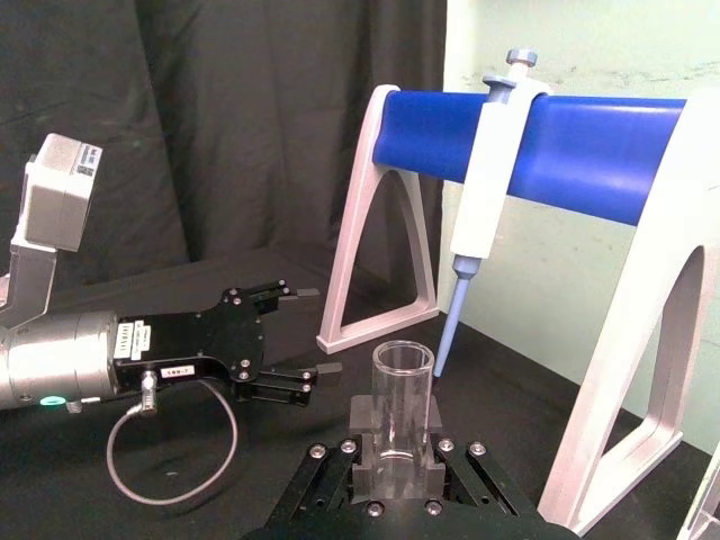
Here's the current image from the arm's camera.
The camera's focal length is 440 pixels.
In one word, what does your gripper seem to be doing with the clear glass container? Holding
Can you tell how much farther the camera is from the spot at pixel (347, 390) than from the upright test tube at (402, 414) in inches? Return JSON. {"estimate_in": 12.2}
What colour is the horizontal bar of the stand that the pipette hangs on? The horizontal bar is blue.
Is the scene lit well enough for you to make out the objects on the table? Yes, the scene is lit well enough to make out the objects clearly.
